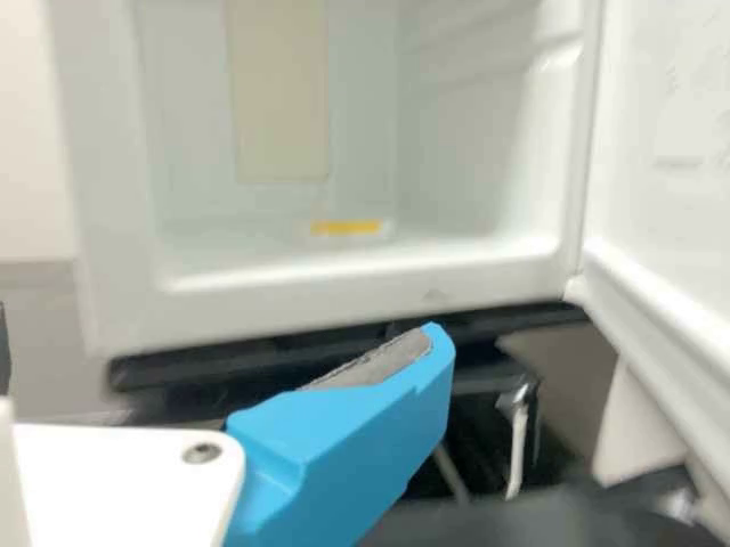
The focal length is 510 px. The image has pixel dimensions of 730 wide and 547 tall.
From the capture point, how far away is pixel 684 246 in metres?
0.256

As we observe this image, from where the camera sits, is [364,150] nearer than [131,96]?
No

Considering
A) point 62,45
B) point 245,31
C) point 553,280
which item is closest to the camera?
point 62,45

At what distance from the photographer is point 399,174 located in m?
0.577

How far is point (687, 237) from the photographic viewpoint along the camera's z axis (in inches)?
10.02

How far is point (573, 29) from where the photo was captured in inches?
13.24

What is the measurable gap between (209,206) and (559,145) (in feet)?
1.137

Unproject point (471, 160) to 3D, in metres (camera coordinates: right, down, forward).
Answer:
(0.094, -0.099, 0.452)

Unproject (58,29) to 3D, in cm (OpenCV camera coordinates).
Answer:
(-13.7, -11.0, 23.1)

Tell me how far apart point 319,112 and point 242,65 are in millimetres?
88

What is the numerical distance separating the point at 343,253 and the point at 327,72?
281 millimetres

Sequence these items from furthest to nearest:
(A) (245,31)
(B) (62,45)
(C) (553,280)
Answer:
(A) (245,31)
(C) (553,280)
(B) (62,45)

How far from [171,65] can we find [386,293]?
347 millimetres

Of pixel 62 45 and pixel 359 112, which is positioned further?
pixel 359 112

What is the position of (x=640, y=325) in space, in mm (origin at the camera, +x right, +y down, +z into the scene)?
(150, 29, 282)

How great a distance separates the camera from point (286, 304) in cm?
29.0

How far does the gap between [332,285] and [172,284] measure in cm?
8.6

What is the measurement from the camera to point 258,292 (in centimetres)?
28.4

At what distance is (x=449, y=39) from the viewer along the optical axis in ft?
1.538

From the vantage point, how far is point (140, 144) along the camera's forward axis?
254 mm

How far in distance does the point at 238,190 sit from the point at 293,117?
0.095 m

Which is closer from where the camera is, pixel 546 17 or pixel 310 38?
pixel 546 17

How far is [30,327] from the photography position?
1.463 ft
